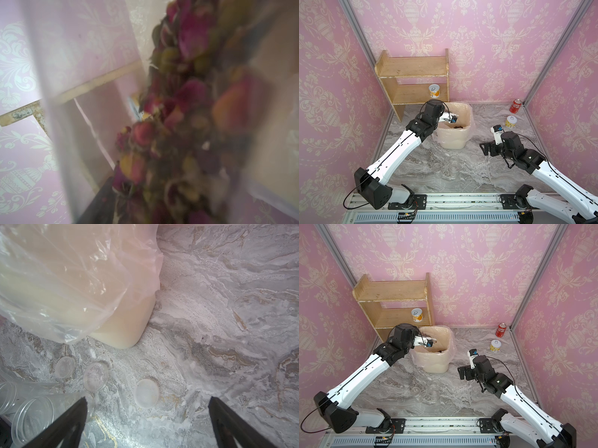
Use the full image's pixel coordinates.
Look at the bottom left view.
In this image, is the round lid located at (147, 394) less than 10 centimeters from the tips of the fingers? (Y/N)
N
